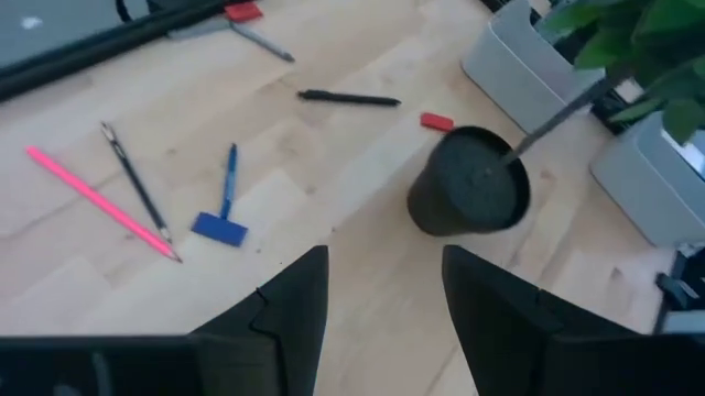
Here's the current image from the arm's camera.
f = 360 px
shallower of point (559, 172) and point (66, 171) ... Point (66, 171)
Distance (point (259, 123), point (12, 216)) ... 9.4 inches
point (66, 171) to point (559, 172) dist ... 25.4 inches
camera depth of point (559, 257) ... 19.9 inches
